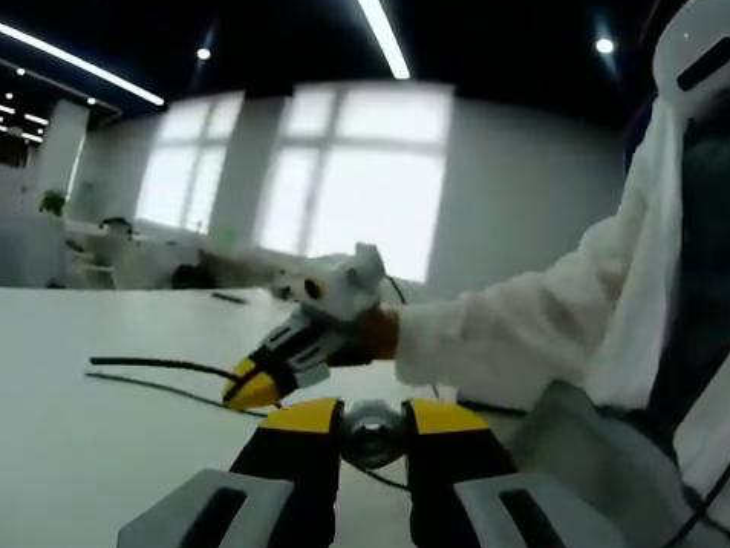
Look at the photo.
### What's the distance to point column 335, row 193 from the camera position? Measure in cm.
270.9

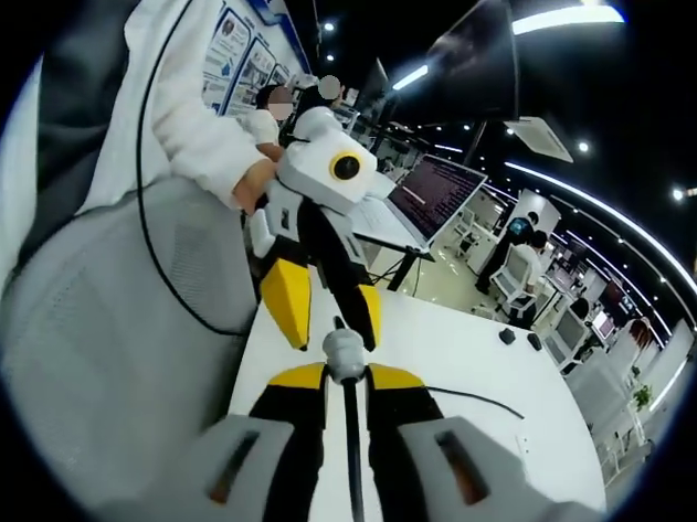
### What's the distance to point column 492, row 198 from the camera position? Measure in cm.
492.0

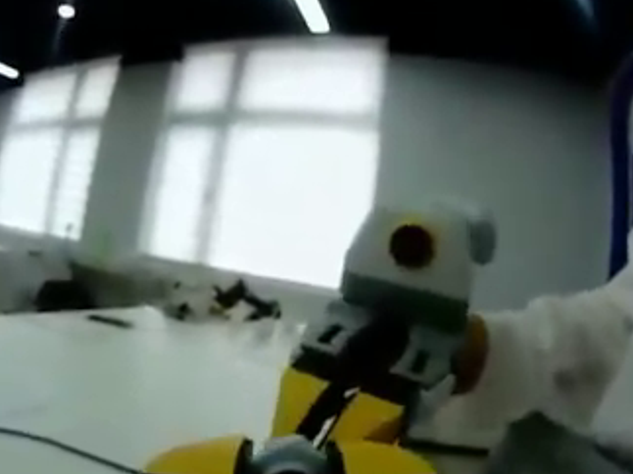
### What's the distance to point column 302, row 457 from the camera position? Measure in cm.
9.1

